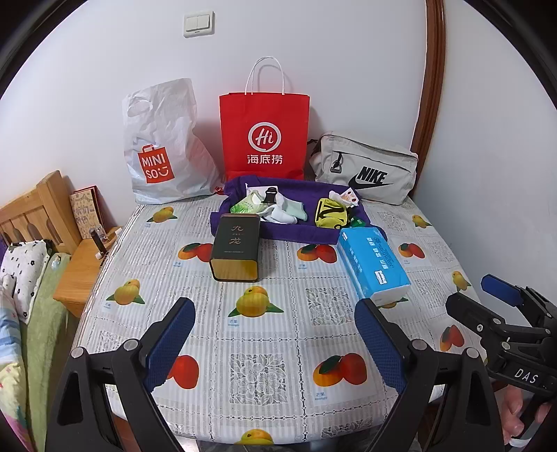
Distance (pixel (x=360, y=305), the dark tin at (x=237, y=247)) (inches) ... 10
depth order the yellow pouch at (x=331, y=212) vs the fruit-print tablecloth at (x=268, y=362) - farther ... yellow pouch
closer to viewer the dark tin at (x=237, y=247) vs the purple cloth bag at (x=299, y=235) ... dark tin
the red paper bag at (x=265, y=136) camera depth (inches) ... 20
which farther the white Miniso bag at (x=164, y=153) vs the grey Nike pouch at (x=366, y=170) ... grey Nike pouch
farther item, pixel (x=199, y=269) vs pixel (x=232, y=357) ... pixel (x=199, y=269)
depth at the blue tissue pack at (x=374, y=264) (inches) ... 13
